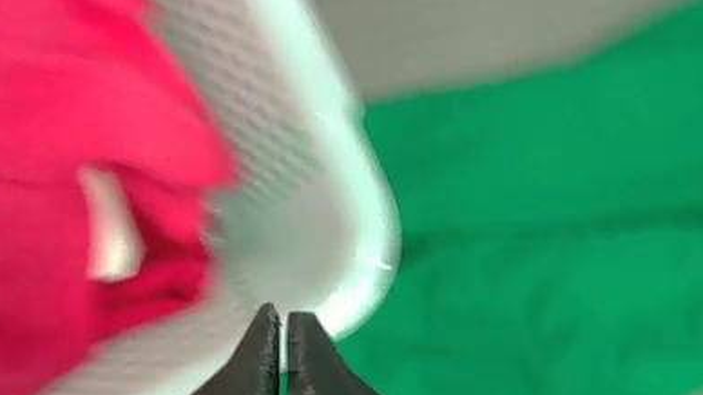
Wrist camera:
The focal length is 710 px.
If you pull the green cloth seen at <640, 223> toward the centre of the photo, on which side of it are you, left or right?
Answer: left
Because of the green cloth seen at <640, 223>, which side of the frame is the risky lane, left or right?
Answer: right
